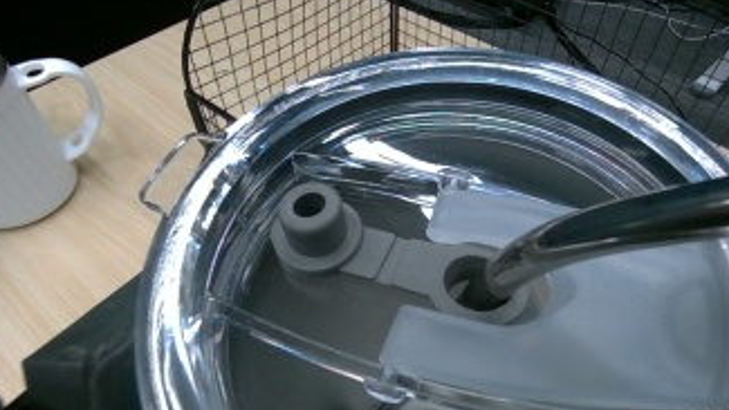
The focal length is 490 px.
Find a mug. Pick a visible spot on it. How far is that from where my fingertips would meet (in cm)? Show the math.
Where the fingertips would meet: at (443, 263), depth ~ 11.2 cm
Mug: at (5, 175), depth ~ 32.6 cm
Forward = object depth - fingertip depth = 32.6 - 11.2 = 21.4 cm
Right of the fingertips ~ -27.8 cm
Down from the fingertips ~ -4.6 cm
Straight-line distance = sqrt(forward**2 + right**2 + down**2) = sqrt(21.4**2 + (-27.8)**2 + (-4.6)**2) = 35.4 cm
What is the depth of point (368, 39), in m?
0.52
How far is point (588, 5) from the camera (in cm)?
180.8
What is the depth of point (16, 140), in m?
0.32
